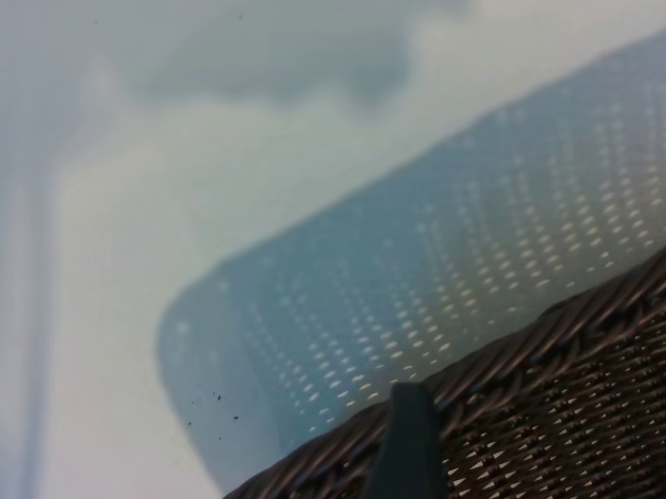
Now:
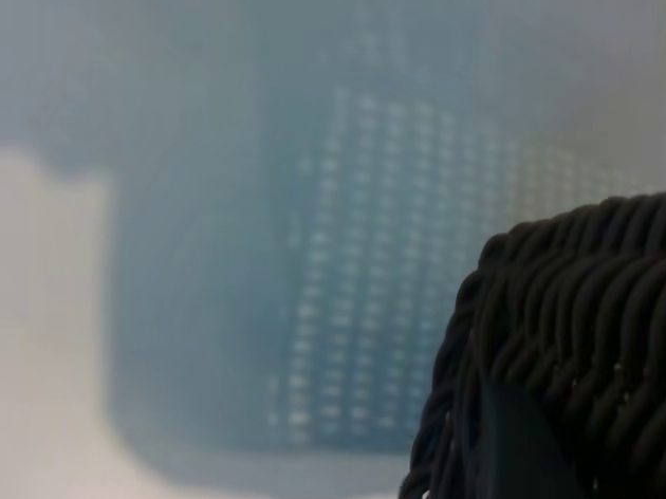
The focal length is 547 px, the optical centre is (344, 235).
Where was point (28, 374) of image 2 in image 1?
[132, 330]
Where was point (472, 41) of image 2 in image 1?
out of view
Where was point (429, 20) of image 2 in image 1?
out of view
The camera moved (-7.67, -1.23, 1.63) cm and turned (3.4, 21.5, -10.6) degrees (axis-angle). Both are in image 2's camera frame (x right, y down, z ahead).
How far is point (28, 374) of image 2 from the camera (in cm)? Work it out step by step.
Match in image 1: (132, 330)
Lens distortion: small
Corrected for the turn = (132, 330) rotated by (-3.4, -21.5, 10.6) degrees = (-188, 320)
Shift in x = -188 - 28 = -216 px
Pixels from centre = -188 - 344 = -532 px
Depth = (focal length * move right - pixels from centre * move ahead) / shift = (547 * (-7.67) - (-532) * 1.63) / (-216) = (-4195.49 - (-867.16)) / (-216) = -3328.33 / (-216) = 15.4 cm
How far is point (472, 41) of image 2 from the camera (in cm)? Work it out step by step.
Match in image 1: out of view, so can't triangulate
Depth: about 22.4 cm
